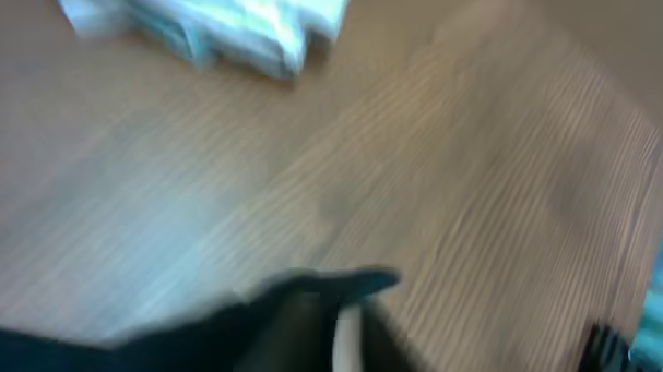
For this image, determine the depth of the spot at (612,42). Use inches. 23.5 in.
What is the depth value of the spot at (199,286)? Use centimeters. 27.8 cm.
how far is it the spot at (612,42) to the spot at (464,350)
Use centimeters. 60.3 cm.
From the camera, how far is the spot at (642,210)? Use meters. 0.495 m.
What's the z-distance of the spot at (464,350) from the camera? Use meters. 0.332 m.
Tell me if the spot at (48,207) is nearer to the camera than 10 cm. No.
